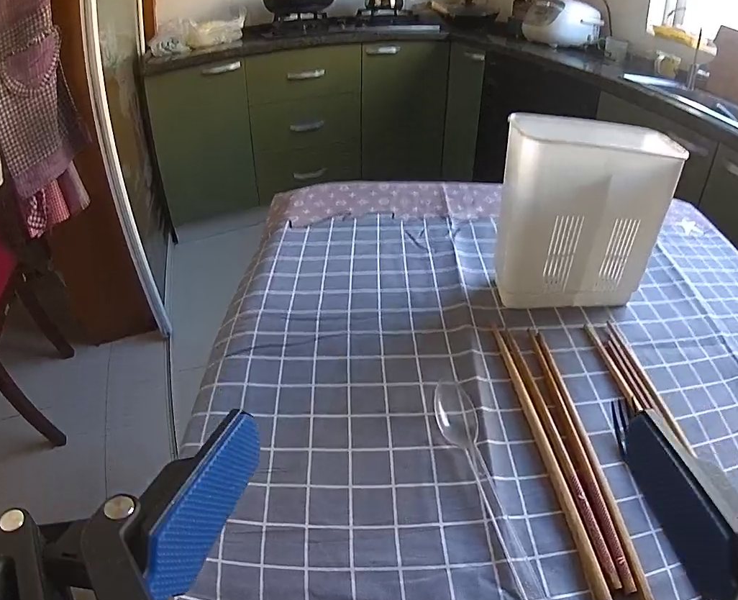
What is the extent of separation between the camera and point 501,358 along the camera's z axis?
1.085 feet

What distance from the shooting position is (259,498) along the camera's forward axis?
249mm

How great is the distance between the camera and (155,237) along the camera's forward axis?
4.896 ft

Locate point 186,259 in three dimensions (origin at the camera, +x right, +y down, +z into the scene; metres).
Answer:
(-0.769, -0.164, 1.741)

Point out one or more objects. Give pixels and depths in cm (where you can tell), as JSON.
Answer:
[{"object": "patterned mauve strip", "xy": [372, 199], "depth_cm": 54.4}, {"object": "clear plastic spoon", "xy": [481, 468]}, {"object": "white slotted utensil caddy", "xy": [580, 213], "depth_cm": 30.5}]

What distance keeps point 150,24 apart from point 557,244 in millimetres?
2052

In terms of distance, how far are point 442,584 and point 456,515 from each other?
0.045 meters

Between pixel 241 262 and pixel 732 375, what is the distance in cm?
165.8

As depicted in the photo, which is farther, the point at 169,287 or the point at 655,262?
the point at 169,287

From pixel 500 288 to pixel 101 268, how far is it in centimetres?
126.9

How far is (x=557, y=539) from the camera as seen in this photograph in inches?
8.41

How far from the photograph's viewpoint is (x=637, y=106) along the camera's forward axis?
900 millimetres

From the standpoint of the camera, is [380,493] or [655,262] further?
[655,262]

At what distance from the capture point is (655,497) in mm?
78

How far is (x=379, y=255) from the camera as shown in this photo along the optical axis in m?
0.446

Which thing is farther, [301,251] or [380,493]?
[301,251]

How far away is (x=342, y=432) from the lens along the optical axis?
0.943 ft

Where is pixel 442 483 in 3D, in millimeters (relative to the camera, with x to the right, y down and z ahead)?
(42, 113, 253)
